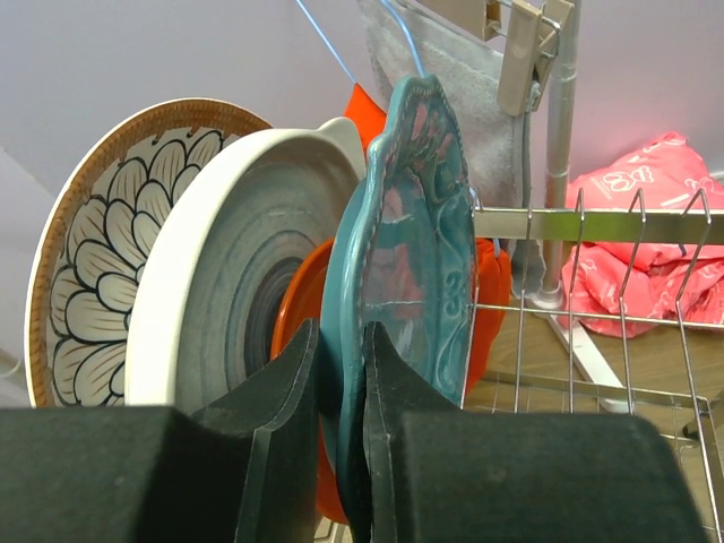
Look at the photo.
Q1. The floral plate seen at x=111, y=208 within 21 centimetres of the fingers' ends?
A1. yes

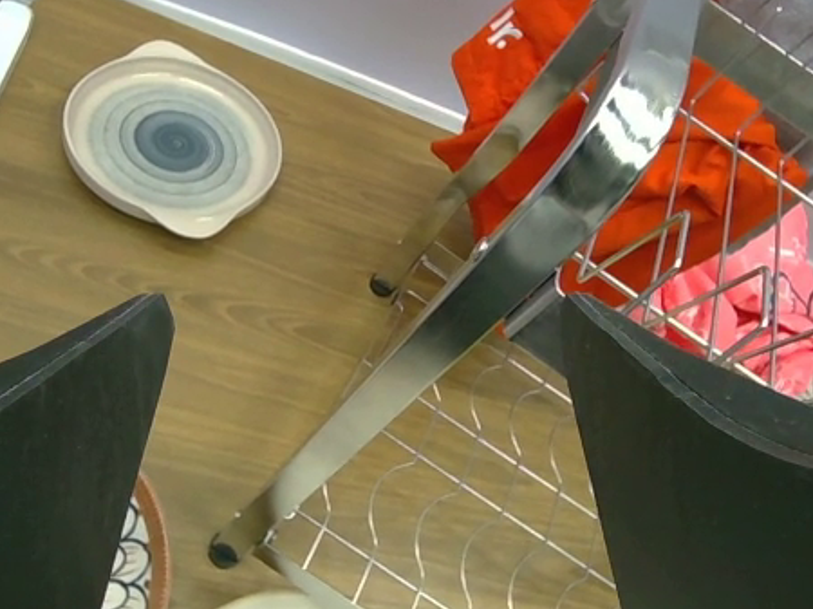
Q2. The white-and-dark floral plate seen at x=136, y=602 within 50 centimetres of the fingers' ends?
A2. yes

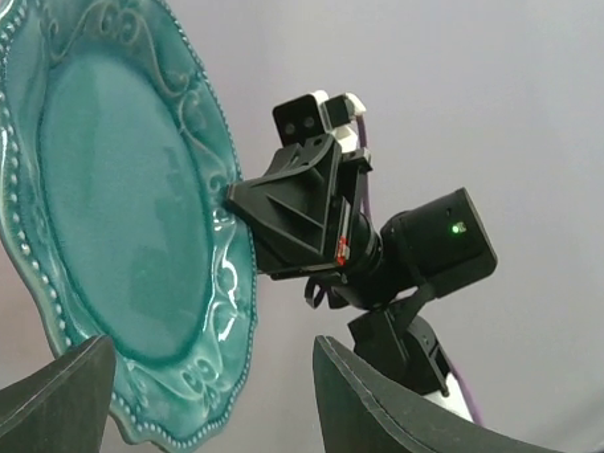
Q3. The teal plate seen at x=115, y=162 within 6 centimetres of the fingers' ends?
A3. no

